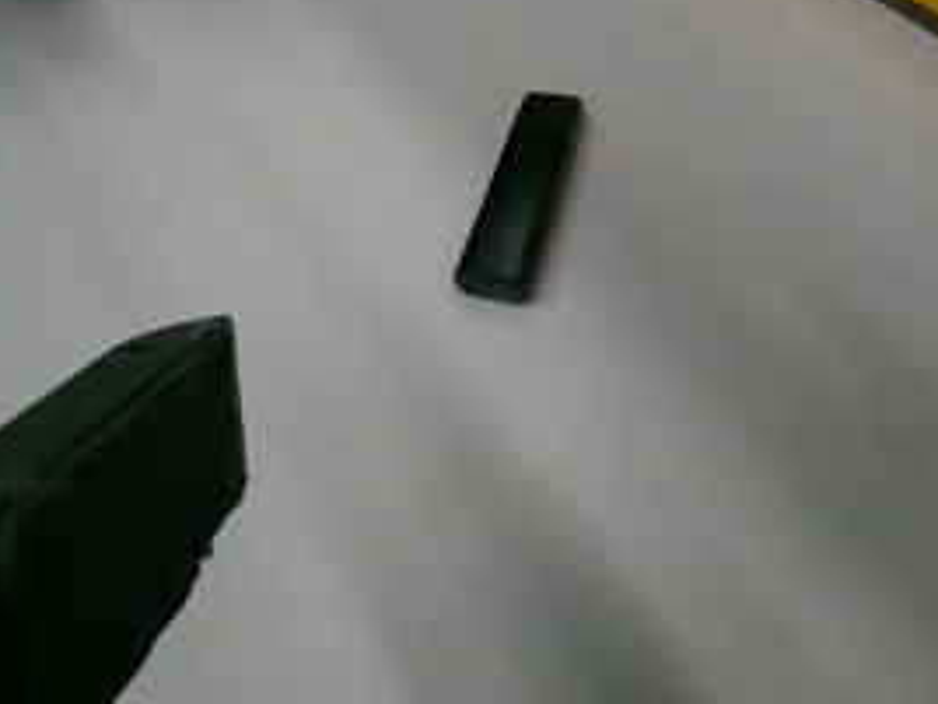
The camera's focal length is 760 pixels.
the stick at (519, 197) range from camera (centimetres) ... 18.3
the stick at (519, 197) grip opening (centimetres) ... 1.7
